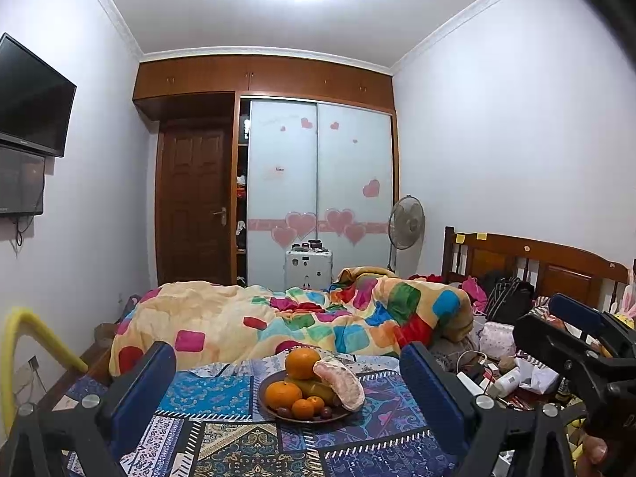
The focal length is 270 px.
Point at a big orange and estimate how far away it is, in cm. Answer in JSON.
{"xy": [302, 364], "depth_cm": 45.7}
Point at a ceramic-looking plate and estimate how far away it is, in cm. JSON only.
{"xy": [334, 417], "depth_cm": 39.4}
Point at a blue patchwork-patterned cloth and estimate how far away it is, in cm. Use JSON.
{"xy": [261, 467], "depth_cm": 29.4}
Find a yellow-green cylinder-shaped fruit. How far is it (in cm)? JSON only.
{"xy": [317, 390], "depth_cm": 44.1}
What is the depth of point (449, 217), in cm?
171.2
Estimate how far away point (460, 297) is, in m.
0.773
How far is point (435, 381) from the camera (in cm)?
8.3
